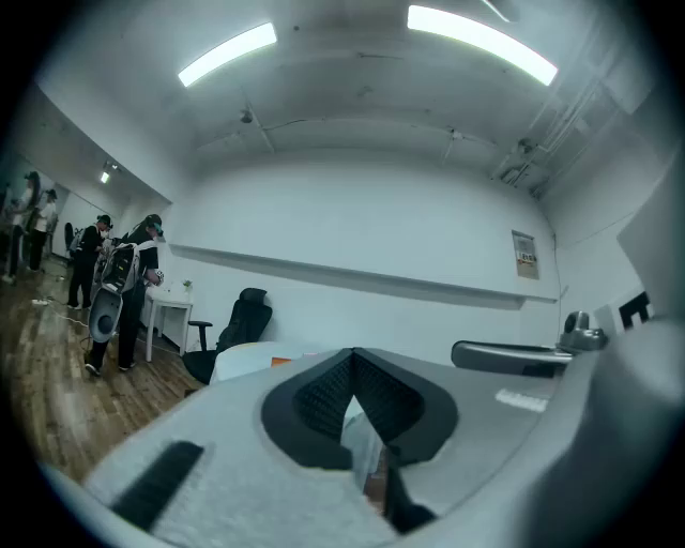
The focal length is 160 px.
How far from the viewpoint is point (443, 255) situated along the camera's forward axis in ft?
4.403

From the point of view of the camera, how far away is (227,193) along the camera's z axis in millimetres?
1806

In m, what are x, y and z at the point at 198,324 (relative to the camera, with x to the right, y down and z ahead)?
(-1.304, 0.466, 1.108)

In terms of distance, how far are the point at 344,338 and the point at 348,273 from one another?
613mm

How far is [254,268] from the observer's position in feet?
5.436

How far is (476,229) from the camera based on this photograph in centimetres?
136.3

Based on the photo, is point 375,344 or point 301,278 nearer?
point 375,344

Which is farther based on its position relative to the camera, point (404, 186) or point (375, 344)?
point (404, 186)

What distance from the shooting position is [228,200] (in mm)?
1768

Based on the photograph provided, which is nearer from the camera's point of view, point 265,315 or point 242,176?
point 265,315

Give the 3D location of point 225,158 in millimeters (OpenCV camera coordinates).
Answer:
(-2027, -1930, 2020)

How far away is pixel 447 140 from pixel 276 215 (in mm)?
2086

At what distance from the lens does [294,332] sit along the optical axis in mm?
1465

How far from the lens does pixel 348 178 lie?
1.632 metres

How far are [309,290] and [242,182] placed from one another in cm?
177.9

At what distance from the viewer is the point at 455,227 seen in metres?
1.390

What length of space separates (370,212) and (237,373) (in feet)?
5.201

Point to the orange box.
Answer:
(280, 361)
